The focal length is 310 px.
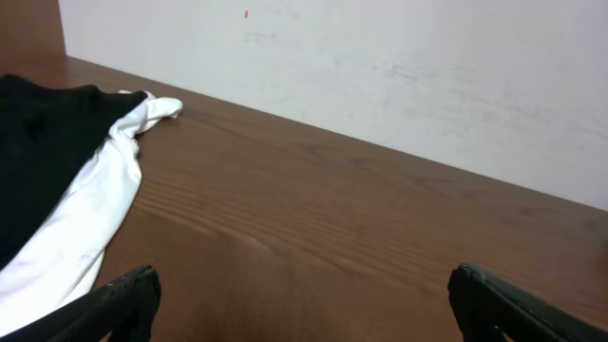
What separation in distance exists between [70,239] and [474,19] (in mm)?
616

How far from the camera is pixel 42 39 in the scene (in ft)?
1.851

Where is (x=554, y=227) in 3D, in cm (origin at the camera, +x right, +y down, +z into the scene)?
(42.1, 9.5, 51.8)

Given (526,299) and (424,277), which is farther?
(424,277)

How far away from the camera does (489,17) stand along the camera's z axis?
49.5cm

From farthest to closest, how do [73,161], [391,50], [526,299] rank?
[391,50] → [73,161] → [526,299]

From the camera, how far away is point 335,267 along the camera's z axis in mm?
326

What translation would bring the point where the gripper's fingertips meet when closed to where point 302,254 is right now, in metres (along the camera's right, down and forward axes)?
(-0.003, 0.054, 0.235)

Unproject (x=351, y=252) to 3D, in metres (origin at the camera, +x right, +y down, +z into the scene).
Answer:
(0.051, 0.091, 0.350)

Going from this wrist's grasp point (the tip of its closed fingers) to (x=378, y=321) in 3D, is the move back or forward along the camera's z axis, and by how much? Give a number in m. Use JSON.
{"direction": "forward", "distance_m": 0.188}

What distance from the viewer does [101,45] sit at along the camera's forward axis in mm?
602

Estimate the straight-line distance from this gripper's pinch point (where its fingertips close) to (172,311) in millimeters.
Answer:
199

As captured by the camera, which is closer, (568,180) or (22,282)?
(22,282)

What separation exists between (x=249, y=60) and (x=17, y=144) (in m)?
0.372

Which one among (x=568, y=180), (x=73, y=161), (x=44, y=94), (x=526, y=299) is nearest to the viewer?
(x=526, y=299)

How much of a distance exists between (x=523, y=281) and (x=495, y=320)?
395 millimetres

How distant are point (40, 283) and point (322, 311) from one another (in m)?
0.224

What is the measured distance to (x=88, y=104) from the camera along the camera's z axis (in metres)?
0.439

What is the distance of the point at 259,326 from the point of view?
0.252 metres

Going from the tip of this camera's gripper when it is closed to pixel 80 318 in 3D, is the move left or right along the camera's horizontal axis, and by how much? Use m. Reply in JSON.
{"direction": "left", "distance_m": 0.046}

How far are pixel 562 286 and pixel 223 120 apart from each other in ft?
1.820

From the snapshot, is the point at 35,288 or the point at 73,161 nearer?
the point at 35,288

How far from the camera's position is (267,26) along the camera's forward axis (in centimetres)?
54.7

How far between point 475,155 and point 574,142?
0.174 meters

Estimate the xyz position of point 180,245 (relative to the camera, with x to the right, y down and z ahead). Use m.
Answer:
(-0.123, 0.072, 0.299)

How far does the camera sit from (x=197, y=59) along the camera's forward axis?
59.2cm

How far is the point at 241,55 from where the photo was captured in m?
0.578
